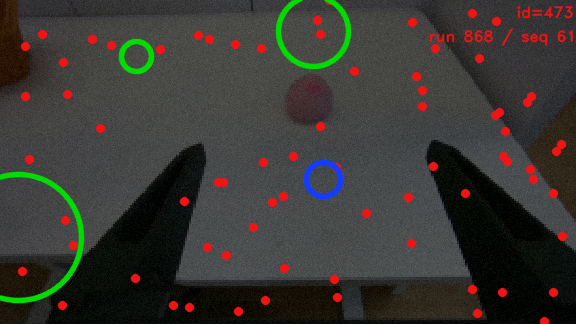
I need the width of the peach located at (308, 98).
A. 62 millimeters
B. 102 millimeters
A
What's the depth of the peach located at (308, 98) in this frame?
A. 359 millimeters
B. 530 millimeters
A
